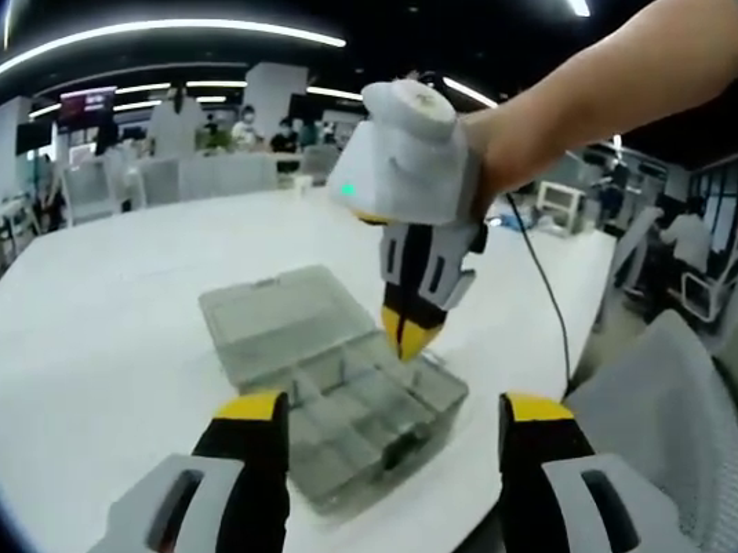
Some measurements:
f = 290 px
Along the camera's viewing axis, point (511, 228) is 0.98 metres out.
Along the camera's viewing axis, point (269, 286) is 0.33 metres out.
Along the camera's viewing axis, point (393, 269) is 0.22 metres out.
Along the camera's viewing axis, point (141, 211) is 0.84 metres out.
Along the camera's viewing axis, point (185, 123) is 1.73 metres out.
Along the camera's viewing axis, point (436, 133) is 0.12 metres out.
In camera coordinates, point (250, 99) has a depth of 3.89 metres.
